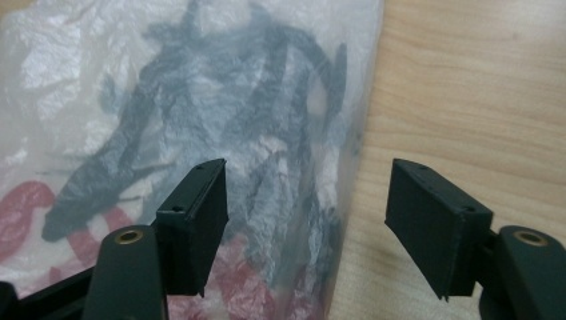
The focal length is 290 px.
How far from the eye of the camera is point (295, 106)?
14.5cm

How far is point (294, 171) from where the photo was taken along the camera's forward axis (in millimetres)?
128

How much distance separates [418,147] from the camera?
14.3 cm

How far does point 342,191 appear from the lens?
0.412 feet

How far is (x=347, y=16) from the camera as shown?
0.574 feet

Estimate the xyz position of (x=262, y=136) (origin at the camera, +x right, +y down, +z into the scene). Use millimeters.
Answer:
(-9, -11, 137)

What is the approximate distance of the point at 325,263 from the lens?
11.1 cm

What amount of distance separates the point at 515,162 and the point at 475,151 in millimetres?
18

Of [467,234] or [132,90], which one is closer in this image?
[467,234]

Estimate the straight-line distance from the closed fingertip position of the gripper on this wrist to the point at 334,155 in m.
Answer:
0.025

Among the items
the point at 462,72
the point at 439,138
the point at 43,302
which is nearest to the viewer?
the point at 43,302

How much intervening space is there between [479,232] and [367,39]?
0.131 meters

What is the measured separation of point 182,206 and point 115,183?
0.078 meters

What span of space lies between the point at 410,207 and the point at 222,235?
0.234 ft

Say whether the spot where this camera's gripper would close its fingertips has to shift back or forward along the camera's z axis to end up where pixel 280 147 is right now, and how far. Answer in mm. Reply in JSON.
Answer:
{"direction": "forward", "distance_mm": 22}

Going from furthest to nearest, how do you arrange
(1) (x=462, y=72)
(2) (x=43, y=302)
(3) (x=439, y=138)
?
(1) (x=462, y=72) → (3) (x=439, y=138) → (2) (x=43, y=302)

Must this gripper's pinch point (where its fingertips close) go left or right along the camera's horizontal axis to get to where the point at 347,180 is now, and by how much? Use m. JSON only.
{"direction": "right", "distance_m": 0.021}

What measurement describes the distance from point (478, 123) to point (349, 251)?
0.320ft

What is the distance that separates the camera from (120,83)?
152 millimetres

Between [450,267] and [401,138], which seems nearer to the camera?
[450,267]

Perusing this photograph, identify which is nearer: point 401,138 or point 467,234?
point 467,234

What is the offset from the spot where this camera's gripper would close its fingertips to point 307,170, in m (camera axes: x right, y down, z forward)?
(0.002, -0.002, 0.016)

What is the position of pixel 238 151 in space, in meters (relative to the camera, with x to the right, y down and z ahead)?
(-0.020, -0.004, 0.134)

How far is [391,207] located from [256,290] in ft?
0.188

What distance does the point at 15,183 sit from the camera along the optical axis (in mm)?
130

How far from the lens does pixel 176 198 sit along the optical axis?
2.89 inches

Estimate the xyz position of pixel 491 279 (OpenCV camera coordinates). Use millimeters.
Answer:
(46, 26, 63)
